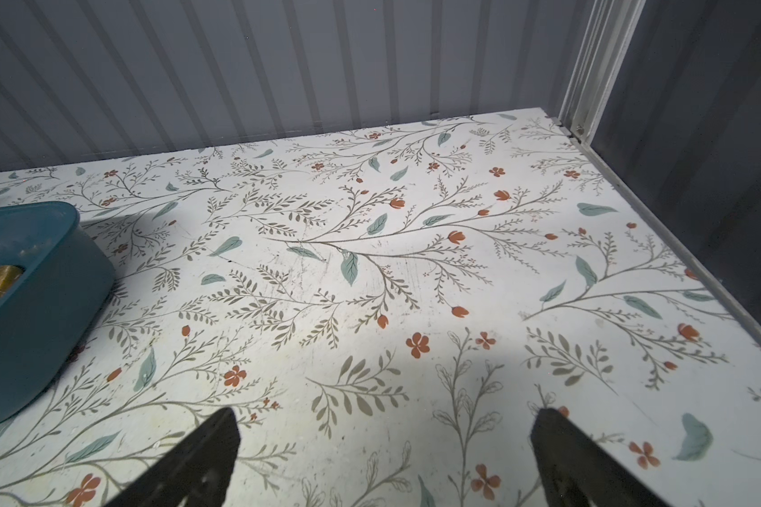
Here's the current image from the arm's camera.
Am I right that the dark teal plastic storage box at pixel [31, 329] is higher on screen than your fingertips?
yes
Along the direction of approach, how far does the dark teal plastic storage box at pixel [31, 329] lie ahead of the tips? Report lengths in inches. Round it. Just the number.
4
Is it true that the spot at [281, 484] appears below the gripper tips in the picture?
yes
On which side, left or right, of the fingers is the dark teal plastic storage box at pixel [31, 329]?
left
